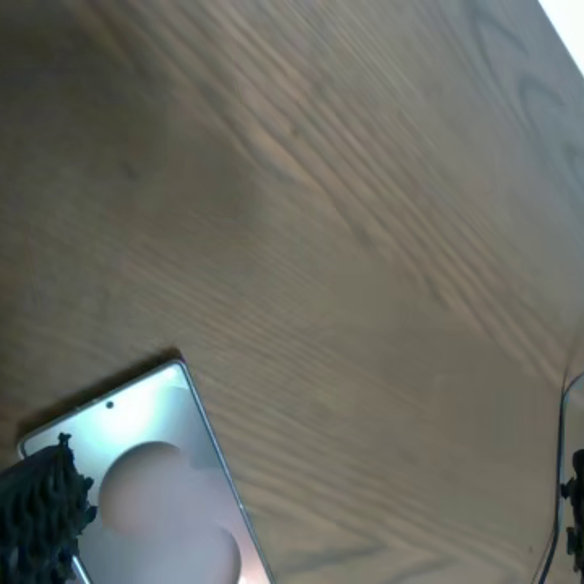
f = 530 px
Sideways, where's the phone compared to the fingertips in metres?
left by 0.083
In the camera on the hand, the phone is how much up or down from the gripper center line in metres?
down by 0.148
